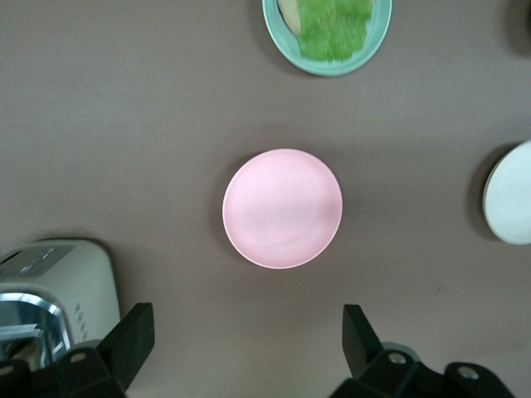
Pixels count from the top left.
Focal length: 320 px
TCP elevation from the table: 37 cm
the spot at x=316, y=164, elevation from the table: 2 cm
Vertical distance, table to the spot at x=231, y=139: 0 cm
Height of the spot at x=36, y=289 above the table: 16 cm
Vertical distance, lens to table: 52 cm
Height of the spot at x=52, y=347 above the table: 18 cm
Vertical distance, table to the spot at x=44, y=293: 16 cm
